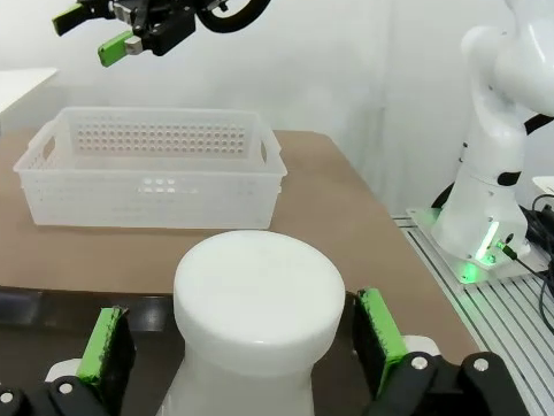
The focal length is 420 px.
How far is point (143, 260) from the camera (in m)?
0.40
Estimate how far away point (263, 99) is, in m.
1.38
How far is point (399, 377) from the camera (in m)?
0.09
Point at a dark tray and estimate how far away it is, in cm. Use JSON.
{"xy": [16, 331], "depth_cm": 29.6}
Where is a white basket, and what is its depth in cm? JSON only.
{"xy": [146, 153], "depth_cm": 60.5}
